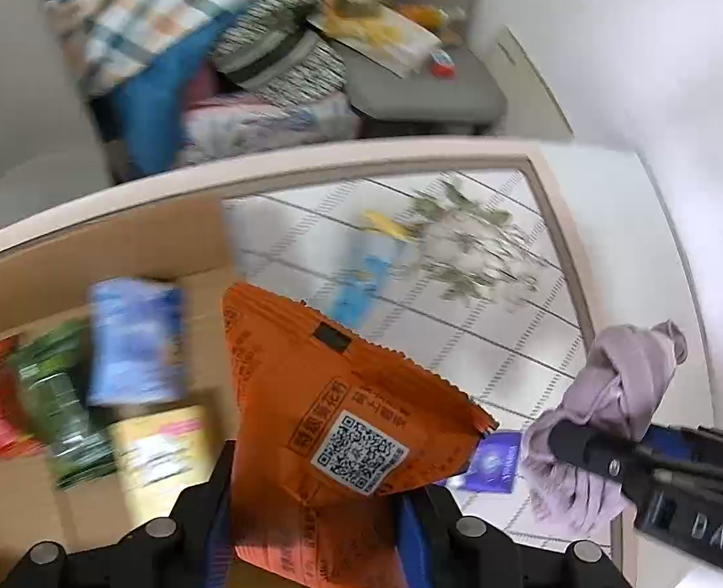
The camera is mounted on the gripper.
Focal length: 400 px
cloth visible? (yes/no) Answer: Yes
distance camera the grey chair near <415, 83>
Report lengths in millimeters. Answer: Approx. 829mm
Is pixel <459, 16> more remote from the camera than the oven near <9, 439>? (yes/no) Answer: I don't see the oven anywhere in the frame.
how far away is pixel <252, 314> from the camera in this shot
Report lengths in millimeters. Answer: Approx. 95mm
